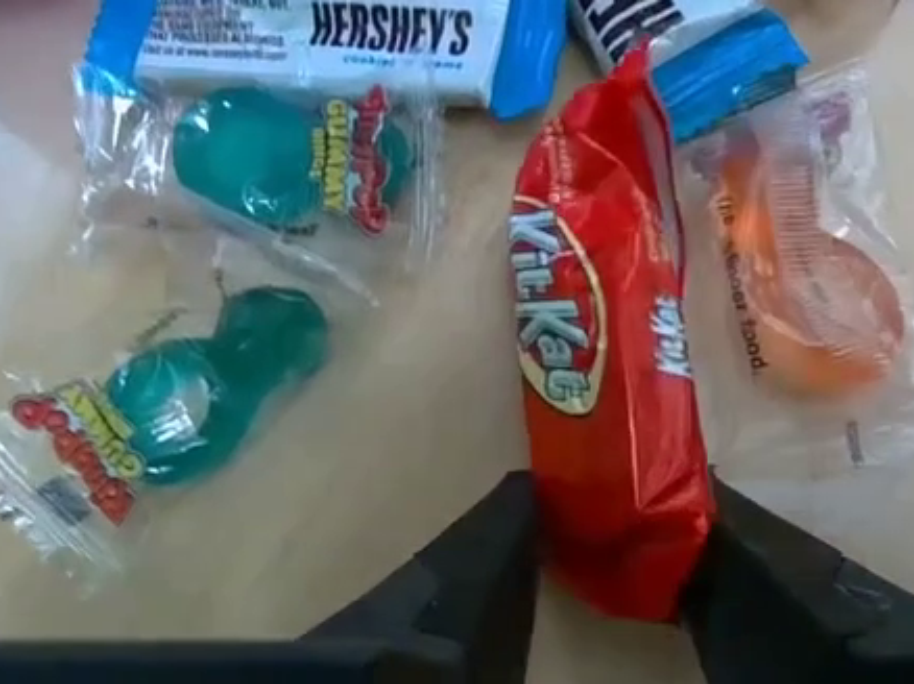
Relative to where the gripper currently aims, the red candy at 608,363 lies 0.2 centimetres left and 2.7 centimetres up.
